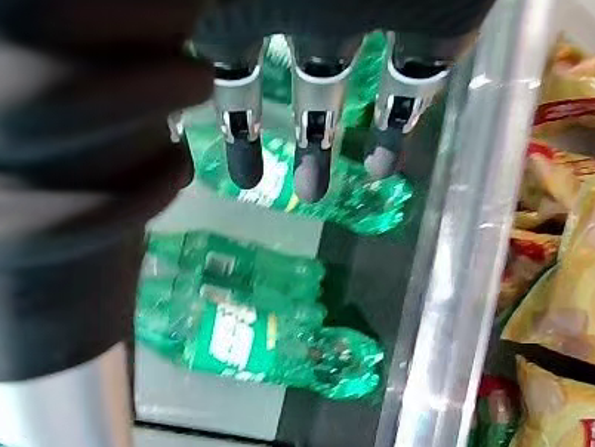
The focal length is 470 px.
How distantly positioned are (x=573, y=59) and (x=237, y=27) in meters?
0.785

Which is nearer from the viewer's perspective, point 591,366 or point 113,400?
point 113,400

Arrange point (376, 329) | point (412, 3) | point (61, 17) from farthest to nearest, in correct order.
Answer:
point (376, 329)
point (412, 3)
point (61, 17)

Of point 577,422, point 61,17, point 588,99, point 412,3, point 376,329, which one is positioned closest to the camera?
point 61,17

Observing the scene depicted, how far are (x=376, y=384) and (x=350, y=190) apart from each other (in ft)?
0.538

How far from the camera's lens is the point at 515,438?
50.7 centimetres

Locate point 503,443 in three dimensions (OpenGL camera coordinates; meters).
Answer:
(0.226, -0.243, -0.517)

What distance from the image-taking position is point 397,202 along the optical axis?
15.96 inches

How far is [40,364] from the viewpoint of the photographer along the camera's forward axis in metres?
0.055

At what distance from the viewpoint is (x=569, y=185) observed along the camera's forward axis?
665mm

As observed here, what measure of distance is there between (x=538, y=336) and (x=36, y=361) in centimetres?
55.0

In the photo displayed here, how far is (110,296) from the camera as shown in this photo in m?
0.059

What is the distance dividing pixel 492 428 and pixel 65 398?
22.48 inches

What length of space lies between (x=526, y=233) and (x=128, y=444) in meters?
0.614

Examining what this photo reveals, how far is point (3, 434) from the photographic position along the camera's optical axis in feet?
0.188

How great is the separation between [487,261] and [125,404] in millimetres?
275

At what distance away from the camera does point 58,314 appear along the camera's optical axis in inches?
2.13

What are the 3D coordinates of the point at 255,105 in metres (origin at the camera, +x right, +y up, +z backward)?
(-0.015, 0.040, -0.169)

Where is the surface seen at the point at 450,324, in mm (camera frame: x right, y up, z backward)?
(97, -65, -305)

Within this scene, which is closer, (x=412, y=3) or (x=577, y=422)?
(x=412, y=3)

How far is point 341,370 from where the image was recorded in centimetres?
36.9

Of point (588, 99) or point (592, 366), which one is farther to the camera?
point (588, 99)

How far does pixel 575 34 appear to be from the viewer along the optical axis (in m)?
0.793
